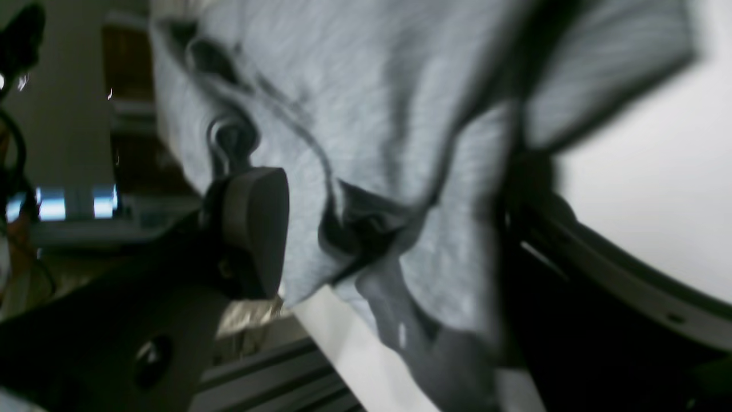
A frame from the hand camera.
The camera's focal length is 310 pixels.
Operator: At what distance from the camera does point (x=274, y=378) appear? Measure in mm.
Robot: Roughly 250 mm.
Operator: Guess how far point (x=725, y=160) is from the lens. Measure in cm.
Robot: It's about 5.7 cm away.
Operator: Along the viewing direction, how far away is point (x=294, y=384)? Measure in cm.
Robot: Approximately 25.0 cm.
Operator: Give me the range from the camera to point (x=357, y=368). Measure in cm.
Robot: Maybe 17.0 cm.
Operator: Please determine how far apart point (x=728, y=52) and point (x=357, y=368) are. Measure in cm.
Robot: They're about 17.8 cm apart.
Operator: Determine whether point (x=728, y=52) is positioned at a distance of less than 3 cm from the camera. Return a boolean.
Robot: False
